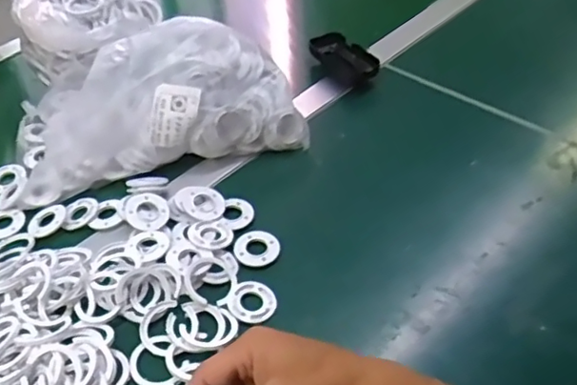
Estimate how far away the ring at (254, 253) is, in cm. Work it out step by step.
Edge pixels: (232, 249), (280, 249)
Real span ≈ 4.8 cm
Apparent span = 280 − 232 = 48 px
Focal length ≈ 570 px
Distance from the camera = focal length × real span ÷ apparent span = 570 × 4.8 ÷ 48 = 57.0 cm
